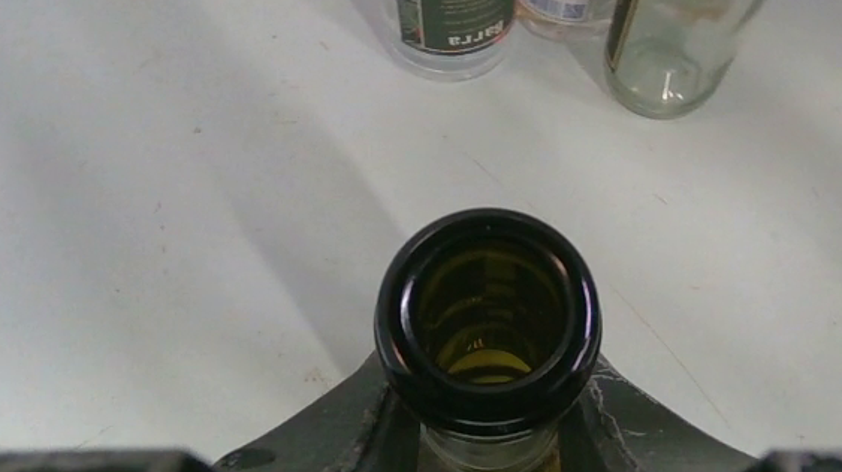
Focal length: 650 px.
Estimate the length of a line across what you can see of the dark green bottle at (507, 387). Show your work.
Actual size ≈ 2.9 cm
Edge pixels: (383, 363), (575, 400)
Size in the image = √((575 − 383)² + (400 − 363)²) = 196 px
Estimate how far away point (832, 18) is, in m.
0.482
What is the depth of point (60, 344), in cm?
36.6
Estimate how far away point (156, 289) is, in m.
0.381
